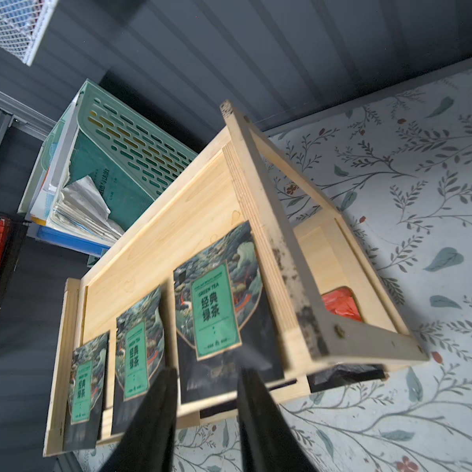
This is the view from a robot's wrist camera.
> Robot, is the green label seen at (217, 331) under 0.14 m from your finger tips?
Yep.
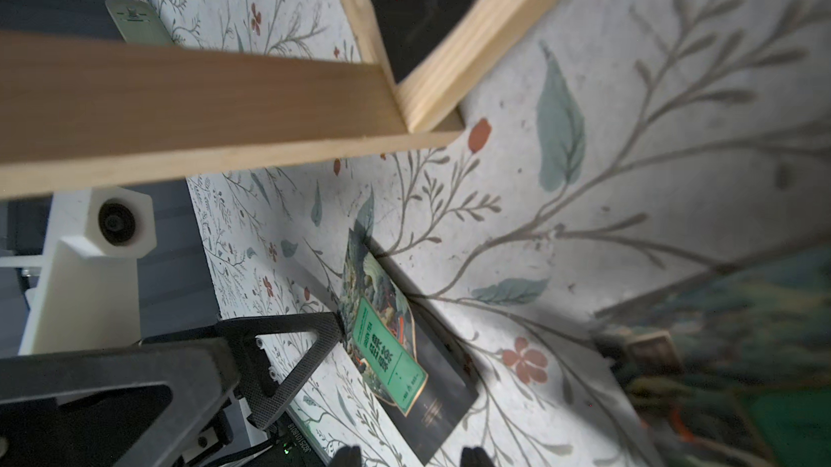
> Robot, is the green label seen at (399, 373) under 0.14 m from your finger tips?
Yep.
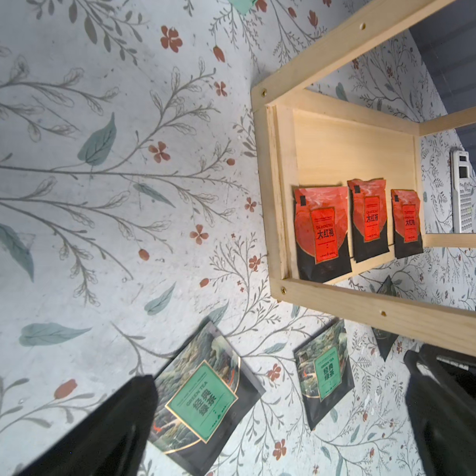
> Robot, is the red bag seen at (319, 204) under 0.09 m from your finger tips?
Nope.
